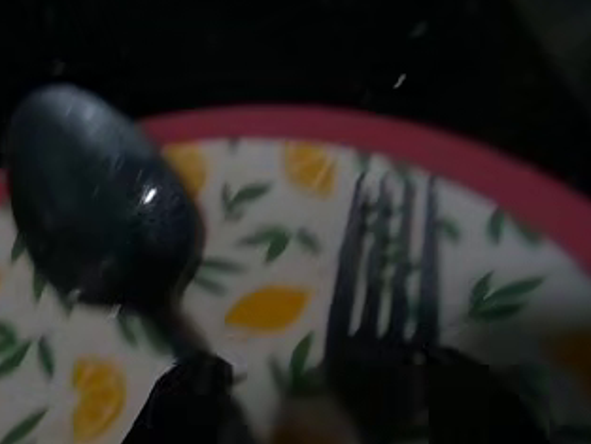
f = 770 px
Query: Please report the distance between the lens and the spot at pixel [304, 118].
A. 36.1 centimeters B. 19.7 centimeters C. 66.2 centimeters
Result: B.
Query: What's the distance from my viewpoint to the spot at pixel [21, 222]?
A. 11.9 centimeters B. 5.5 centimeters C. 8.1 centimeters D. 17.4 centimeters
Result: D.
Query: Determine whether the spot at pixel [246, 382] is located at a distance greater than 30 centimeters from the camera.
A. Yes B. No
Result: B.
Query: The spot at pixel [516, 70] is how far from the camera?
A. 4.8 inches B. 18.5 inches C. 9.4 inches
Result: C.
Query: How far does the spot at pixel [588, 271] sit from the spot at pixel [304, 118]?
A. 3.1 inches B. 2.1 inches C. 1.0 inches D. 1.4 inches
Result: A.
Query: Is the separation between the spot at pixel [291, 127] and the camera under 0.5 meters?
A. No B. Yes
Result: B.
